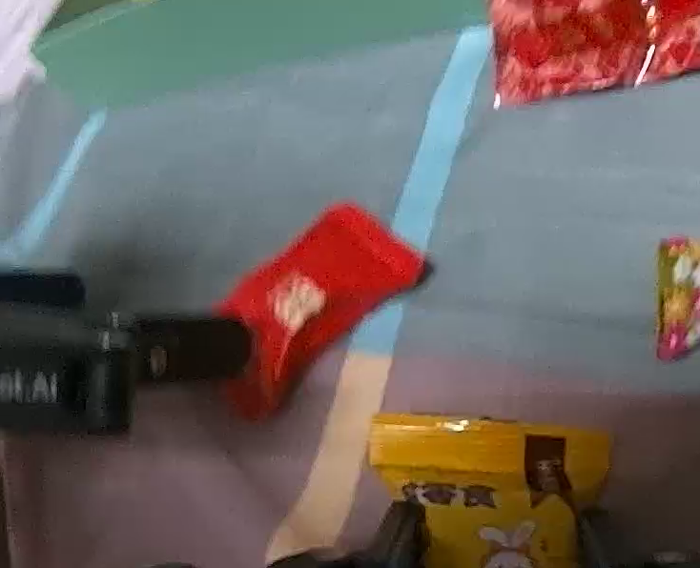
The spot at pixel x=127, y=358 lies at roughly 5.8 inches from the camera.
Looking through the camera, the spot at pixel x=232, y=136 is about 11.5 inches away.
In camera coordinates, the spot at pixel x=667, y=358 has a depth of 6.6 inches.
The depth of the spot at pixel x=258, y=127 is 11.4 inches.
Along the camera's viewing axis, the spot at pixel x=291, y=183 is 10.3 inches out.
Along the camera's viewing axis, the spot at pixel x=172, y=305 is 10.1 inches out.
